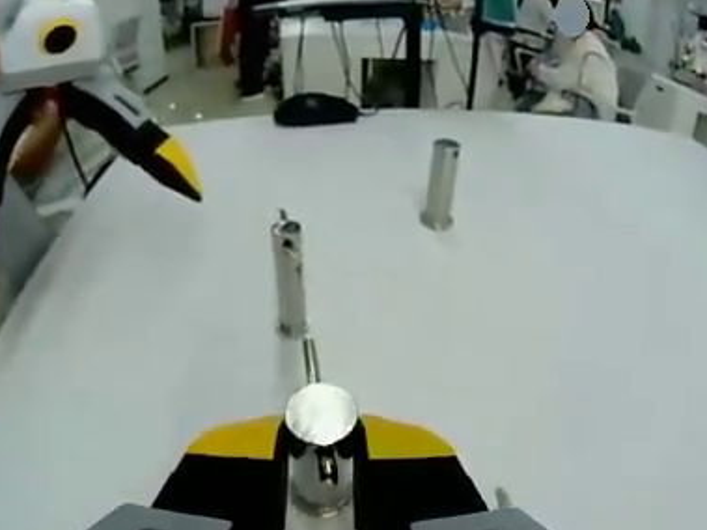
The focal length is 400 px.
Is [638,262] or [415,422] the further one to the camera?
[638,262]

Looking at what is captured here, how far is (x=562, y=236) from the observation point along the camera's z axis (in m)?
0.293

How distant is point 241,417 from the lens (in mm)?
165

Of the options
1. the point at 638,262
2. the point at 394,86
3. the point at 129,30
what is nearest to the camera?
the point at 638,262

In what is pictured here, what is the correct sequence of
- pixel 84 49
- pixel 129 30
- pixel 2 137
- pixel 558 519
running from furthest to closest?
pixel 129 30
pixel 84 49
pixel 2 137
pixel 558 519

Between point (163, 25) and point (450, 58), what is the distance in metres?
4.066

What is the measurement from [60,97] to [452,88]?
1974 mm

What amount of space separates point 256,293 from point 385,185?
0.560 feet

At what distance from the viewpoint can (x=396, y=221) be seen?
302 millimetres

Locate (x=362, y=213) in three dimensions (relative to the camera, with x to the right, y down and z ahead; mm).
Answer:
(8, -40, 309)

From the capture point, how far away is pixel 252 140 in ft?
1.435

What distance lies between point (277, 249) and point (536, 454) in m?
0.152

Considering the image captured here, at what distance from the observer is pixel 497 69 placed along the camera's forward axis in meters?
1.885

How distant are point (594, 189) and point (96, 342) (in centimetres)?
46.7

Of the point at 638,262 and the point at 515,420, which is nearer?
the point at 515,420

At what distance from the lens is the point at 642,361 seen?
18.9 cm

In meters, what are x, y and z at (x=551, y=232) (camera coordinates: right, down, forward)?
(0.164, -0.025, 0.298)

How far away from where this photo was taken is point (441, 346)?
0.204 metres

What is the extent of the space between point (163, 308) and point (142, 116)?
5.39 inches

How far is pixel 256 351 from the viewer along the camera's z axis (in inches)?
7.72

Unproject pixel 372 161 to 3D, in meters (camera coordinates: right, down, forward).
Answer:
(0.020, -0.105, 0.392)

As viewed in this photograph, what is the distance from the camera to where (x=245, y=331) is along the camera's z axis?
207mm

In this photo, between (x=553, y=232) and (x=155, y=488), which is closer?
(x=155, y=488)
